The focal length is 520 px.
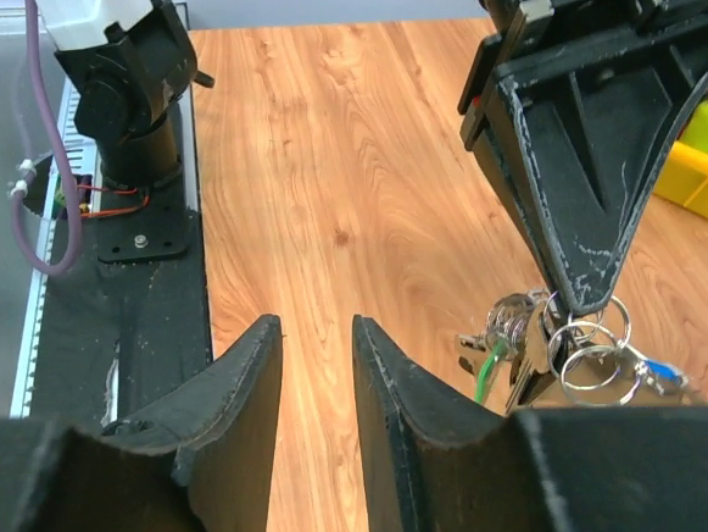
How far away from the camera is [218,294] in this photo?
401 millimetres

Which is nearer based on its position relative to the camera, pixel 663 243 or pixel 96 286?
pixel 96 286

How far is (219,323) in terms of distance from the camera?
38.5cm

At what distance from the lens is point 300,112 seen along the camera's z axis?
54.4 cm

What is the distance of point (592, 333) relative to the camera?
0.179 metres

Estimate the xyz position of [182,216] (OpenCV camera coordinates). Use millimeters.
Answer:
(-144, -41, 429)

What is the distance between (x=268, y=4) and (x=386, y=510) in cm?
69.7

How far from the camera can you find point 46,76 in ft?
1.739

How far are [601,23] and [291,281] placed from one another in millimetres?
287

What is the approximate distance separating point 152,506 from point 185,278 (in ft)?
1.221

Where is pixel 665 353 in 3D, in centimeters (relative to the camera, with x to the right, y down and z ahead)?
(23.9, 6.7, 41.4)

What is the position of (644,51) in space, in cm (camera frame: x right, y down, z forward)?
(9.6, -7.1, 17.9)

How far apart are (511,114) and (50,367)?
33.1 centimetres

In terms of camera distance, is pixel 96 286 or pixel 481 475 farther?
pixel 96 286

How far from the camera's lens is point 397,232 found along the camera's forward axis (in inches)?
18.09

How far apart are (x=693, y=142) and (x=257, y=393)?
20.62 inches

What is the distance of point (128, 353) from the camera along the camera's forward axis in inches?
14.09

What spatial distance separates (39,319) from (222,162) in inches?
8.31

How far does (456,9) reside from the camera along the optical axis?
71.6 cm

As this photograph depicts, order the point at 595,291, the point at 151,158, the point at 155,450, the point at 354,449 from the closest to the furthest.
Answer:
the point at 155,450 < the point at 595,291 < the point at 354,449 < the point at 151,158

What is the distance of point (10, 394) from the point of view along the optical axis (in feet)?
1.085

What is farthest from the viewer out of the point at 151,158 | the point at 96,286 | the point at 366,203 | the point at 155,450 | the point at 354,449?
the point at 366,203

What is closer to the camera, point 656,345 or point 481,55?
point 481,55
